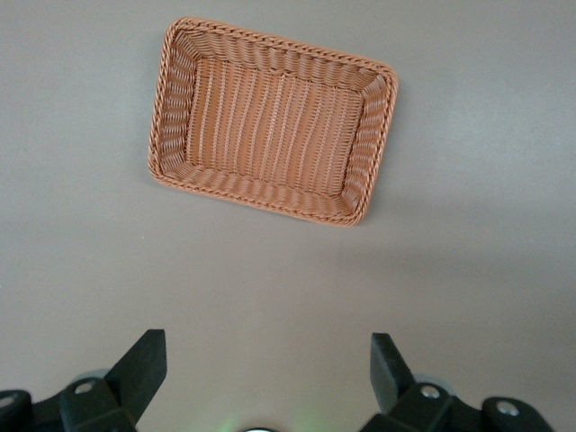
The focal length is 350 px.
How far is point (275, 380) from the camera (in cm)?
66.7
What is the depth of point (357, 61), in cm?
49.6
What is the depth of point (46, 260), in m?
0.636
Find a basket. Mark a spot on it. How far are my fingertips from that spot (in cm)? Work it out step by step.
Where the fingertips would meet: at (269, 351), depth ≈ 16.4 cm
Basket: at (268, 121), depth ≈ 57.2 cm
Ahead = object depth − fingertip depth = 57.2 − 16.4 = 40.8 cm
Right of the fingertips ≈ -2.6 cm
Down from the fingertips ≈ -22.3 cm
Distance = √(ahead² + right² + down²) = √(40.8² + (-2.6)² + (-22.3)²) = 46.6 cm
